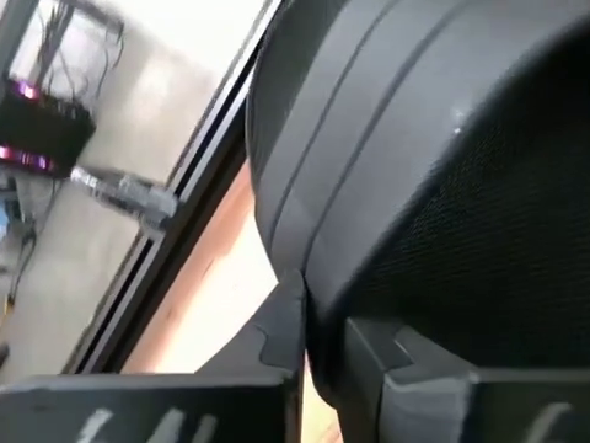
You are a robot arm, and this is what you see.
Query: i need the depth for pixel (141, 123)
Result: 204.0 centimeters.
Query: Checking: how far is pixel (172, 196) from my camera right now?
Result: 19.8 centimeters.
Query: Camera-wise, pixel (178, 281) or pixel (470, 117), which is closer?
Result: Pixel (470, 117).
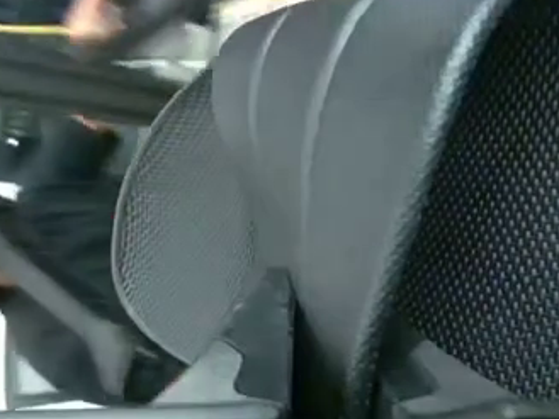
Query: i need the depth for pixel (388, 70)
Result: 8.3 centimeters.
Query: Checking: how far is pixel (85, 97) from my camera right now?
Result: 39.1 centimeters.
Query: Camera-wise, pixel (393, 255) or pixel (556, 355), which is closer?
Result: Pixel (393, 255).
